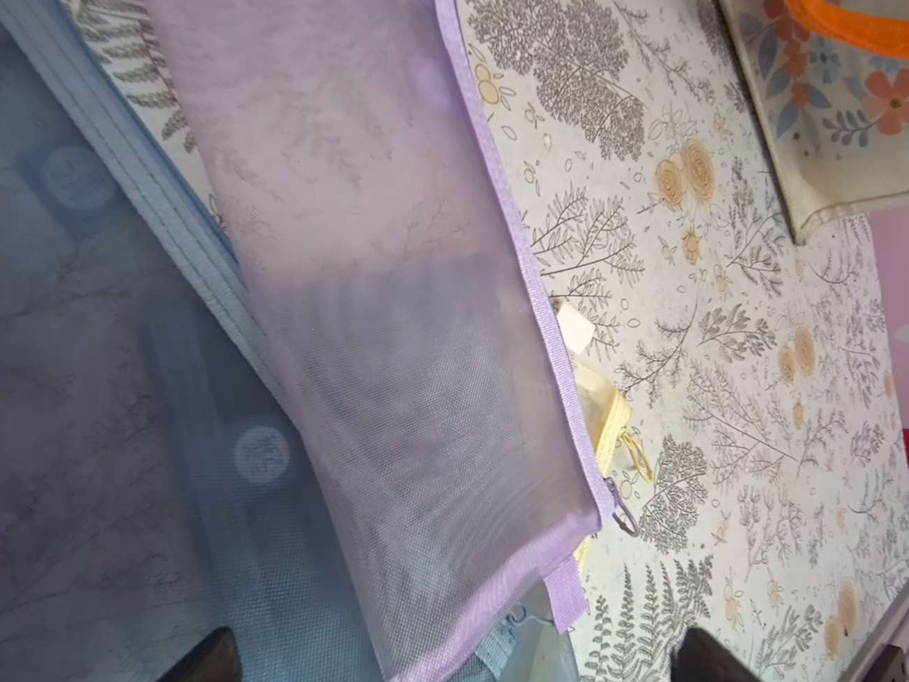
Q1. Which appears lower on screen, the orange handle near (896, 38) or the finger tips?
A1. the finger tips

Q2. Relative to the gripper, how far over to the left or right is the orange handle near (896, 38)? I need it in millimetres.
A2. right 223 millimetres

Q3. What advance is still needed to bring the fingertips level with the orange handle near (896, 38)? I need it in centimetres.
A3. 22.9 centimetres

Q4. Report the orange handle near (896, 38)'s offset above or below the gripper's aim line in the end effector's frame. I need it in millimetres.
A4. up 125 millimetres

